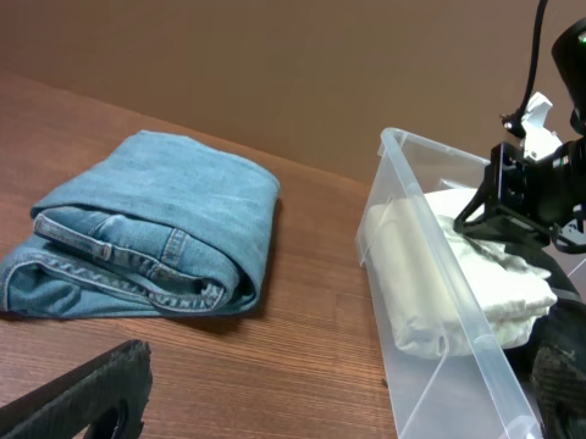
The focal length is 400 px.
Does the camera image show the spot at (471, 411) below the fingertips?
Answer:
Yes.
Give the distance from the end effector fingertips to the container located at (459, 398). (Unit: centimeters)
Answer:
Around 14.6 cm, I'd say.
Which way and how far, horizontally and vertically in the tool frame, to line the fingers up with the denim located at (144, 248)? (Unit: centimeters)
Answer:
You'd move 14.4 cm left and 7.0 cm down.
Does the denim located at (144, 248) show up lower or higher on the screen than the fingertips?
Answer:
In the 2D image, the denim located at (144, 248) appears higher than the fingertips.
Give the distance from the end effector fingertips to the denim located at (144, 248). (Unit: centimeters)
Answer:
Around 23.5 cm, I'd say.
